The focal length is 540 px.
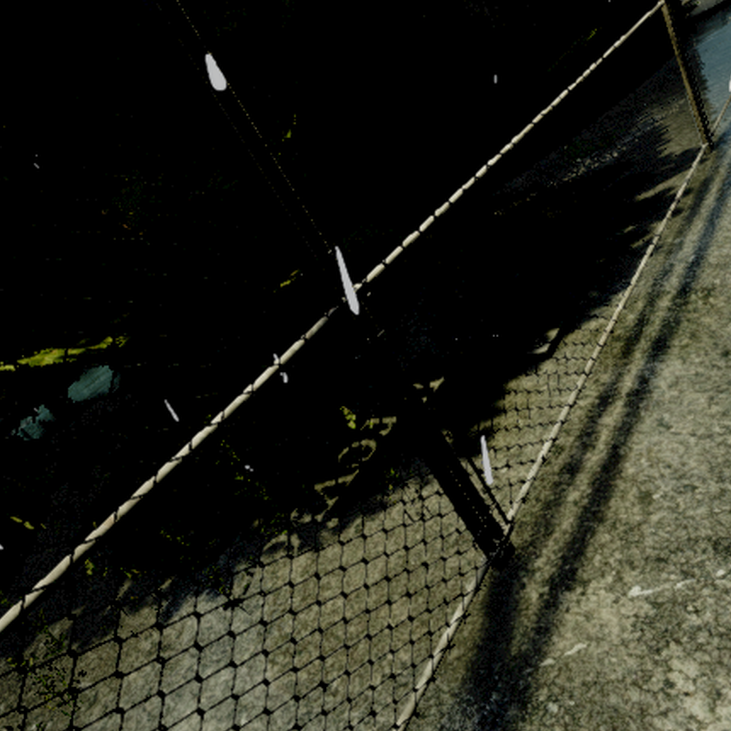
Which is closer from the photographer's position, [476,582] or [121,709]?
[121,709]

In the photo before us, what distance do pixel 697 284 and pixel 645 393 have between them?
116cm

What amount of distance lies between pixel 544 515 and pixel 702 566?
0.74m

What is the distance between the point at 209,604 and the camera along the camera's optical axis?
3622mm

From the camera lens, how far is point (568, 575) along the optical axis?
2.35m

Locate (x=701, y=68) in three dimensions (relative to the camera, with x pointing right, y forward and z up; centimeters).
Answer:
(529, 879, 465)

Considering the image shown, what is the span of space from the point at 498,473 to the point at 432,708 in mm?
1357

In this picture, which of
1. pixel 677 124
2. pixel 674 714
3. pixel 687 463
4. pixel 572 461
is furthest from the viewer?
pixel 677 124

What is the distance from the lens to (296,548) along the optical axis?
3632mm

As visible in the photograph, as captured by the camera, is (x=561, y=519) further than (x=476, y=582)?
Yes

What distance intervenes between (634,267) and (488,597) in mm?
3108

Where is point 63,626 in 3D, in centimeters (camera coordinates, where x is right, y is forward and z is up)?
(-255, 449, -221)

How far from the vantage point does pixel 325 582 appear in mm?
3176

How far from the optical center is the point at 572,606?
7.29ft

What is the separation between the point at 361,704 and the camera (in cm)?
235

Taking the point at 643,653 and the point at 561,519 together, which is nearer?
the point at 643,653

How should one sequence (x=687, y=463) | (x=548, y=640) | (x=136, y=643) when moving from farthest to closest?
(x=136, y=643) > (x=687, y=463) > (x=548, y=640)

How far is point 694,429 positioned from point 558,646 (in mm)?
1342

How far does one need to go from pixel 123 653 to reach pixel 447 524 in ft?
8.17

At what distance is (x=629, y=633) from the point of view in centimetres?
201

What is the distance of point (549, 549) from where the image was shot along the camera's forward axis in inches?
99.1

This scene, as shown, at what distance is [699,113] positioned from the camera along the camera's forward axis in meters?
5.44

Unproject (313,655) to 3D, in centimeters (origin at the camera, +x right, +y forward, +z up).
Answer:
(-27, 274, -150)
